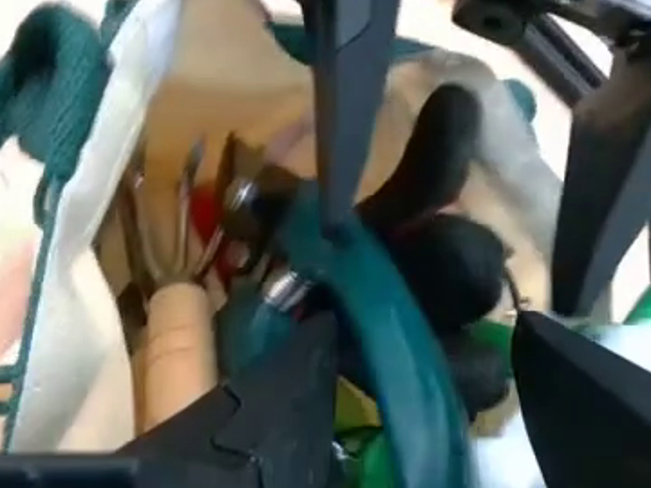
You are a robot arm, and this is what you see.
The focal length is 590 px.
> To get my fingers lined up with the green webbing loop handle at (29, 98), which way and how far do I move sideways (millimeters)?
About 67 mm to the left, I think.
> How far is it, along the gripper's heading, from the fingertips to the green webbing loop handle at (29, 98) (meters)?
About 0.005 m, forward only.
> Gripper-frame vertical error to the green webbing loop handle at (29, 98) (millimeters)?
It's 43 mm up.
